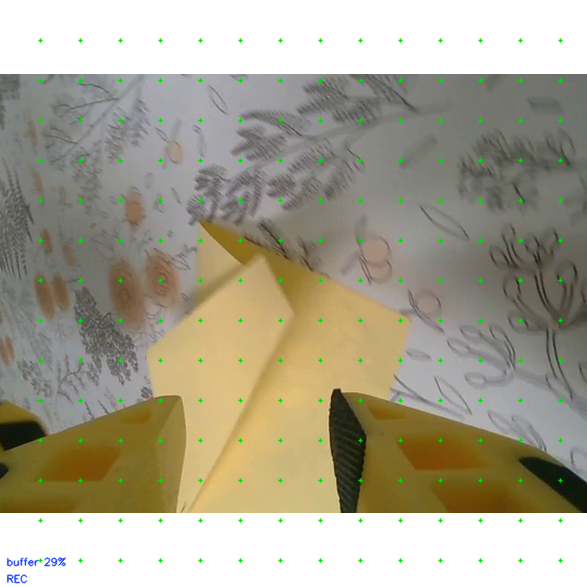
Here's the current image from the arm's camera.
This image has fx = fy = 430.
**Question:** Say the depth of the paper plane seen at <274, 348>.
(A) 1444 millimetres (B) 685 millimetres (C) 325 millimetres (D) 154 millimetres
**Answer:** D

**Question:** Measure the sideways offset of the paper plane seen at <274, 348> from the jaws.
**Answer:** Right: 6 millimetres

